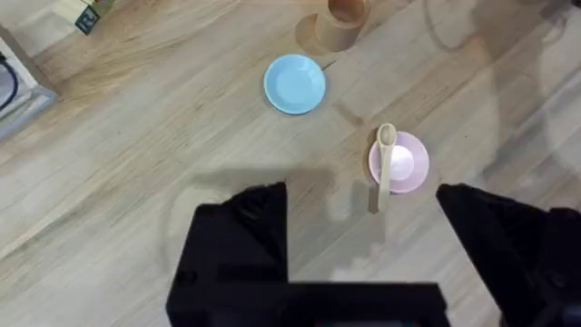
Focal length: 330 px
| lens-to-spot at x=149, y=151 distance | 0.407 m. |
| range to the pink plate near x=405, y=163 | 0.429 m. |
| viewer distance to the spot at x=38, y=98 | 0.385 m. |
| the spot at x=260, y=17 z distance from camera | 0.442 m. |
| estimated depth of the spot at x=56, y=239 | 0.385 m. |
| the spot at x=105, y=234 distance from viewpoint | 0.391 m. |
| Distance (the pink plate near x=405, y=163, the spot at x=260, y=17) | 0.273 m. |
